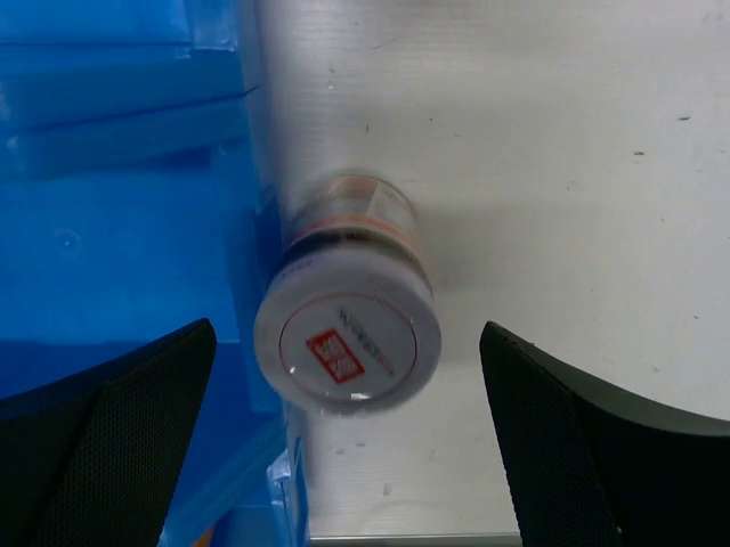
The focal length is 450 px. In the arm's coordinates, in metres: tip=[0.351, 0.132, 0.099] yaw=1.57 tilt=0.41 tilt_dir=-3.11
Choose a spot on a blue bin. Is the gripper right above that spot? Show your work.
Blue bin: at (140, 211)
Where the gripper would land: (346, 329)
Gap right in the picture ≈ -0.105 m
Gap up in the picture ≈ 0.013 m
Picture right, in the arm's axes = (cos(yaw), sin(yaw)) = (cos(1.57), sin(1.57)) = (0.001, 1.000)
Picture up, in the arm's axes = (-sin(yaw), cos(yaw)) = (-1.000, 0.001)
Move = gap right * picture right + gap up * picture up = -0.105 * (0.001, 1.000) + 0.013 * (-1.000, 0.001) = (-0.013, -0.105) m
New position = tip + move = (0.351, 0.132) + (-0.013, -0.105) = (0.338, 0.027) m
Distance to move = sqrt((-0.013)^2 + (-0.105)^2) = 0.106 m
Lined up (within 0.02 m)? 0.106 >= 0.02, so no
